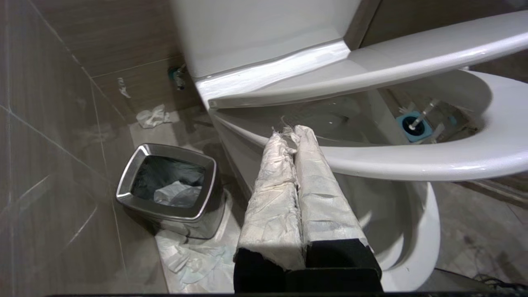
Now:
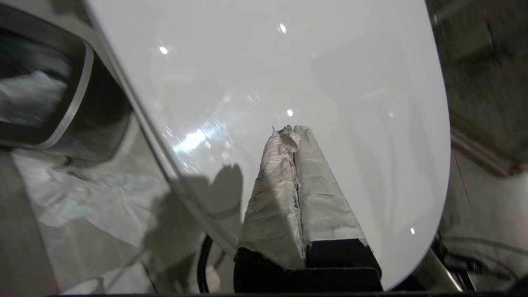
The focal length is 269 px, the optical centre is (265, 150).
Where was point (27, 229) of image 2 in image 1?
[164, 290]
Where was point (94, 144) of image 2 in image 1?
[208, 222]
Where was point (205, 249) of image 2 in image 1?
out of view
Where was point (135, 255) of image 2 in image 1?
out of view
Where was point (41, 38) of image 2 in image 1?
[188, 160]
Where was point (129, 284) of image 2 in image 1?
out of view
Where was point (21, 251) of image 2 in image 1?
out of view
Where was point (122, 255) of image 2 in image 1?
out of view
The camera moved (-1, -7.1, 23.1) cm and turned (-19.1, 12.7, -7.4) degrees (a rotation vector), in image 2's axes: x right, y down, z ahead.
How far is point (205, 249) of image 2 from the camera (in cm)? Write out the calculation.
Match in image 1: out of view, so can't triangulate
Depth by eye ≈ 68.0 cm
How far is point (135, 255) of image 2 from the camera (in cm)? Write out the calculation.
Match in image 1: out of view, so can't triangulate
Depth by eye ≈ 68.6 cm
